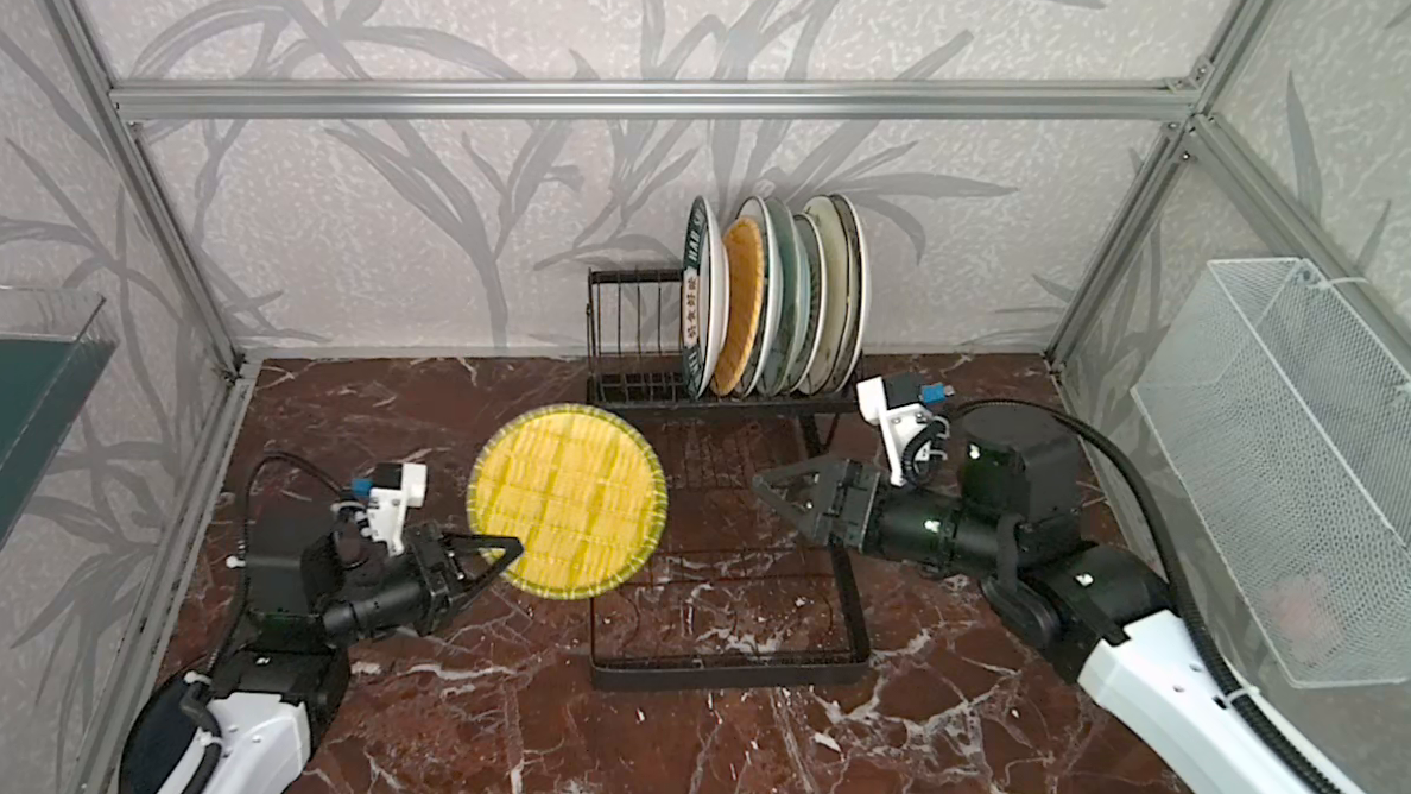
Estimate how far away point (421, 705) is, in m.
0.923
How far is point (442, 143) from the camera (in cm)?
104.0
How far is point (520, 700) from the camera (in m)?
0.927
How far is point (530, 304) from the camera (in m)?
1.238
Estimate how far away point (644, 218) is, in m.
1.126
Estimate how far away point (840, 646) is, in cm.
97.0
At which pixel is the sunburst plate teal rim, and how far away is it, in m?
(848, 218), 0.811 m
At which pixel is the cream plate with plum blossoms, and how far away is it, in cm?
(847, 264), 79.2 cm
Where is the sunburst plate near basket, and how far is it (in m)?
(823, 206), 0.848 m
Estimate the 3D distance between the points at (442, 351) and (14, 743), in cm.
68.6
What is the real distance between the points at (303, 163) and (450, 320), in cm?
29.3
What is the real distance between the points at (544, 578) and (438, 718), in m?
0.255
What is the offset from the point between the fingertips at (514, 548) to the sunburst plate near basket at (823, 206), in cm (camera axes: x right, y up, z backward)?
29.2, 32.2, -6.9
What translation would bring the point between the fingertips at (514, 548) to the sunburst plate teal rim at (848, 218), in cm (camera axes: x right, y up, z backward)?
30.6, 30.2, -3.2
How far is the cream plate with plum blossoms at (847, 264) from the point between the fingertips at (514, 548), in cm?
39.4
